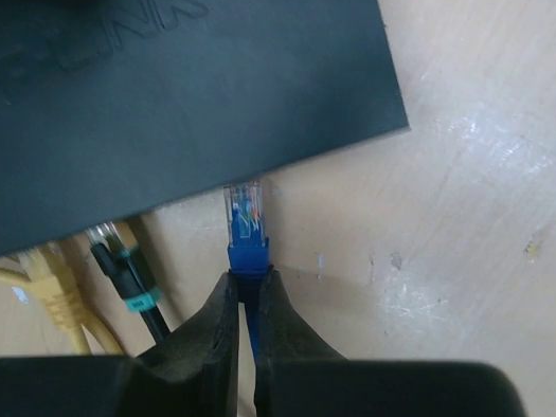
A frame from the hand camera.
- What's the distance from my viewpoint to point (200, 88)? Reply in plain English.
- By my estimate, point (200, 88) is 11.0 centimetres from the camera.
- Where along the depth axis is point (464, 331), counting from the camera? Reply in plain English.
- The distance between the lens and point (464, 331) is 14.5 centimetres.
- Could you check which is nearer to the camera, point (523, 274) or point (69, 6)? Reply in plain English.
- When point (523, 274) and point (69, 6) are compared by distance to the camera, the closer is point (69, 6).
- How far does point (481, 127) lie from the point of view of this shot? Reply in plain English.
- In camera coordinates, point (481, 127) has a depth of 12.7 centimetres.
